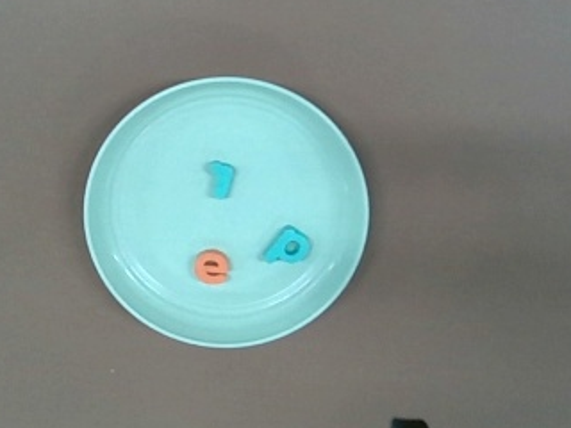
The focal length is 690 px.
* **the spot at pixel (57, 332) depth estimate:** 52.8 cm
* **dist the spot at pixel (409, 312) to the green plate at (225, 213):** 16.3 cm
* **the green plate at (225, 213) camera distance:** 50.1 cm
* **distance camera to the spot at pixel (16, 346):** 52.9 cm
* **the spot at pixel (557, 225) z-depth:** 52.9 cm
* **the spot at pixel (409, 312) distance from viewpoint:** 54.2 cm
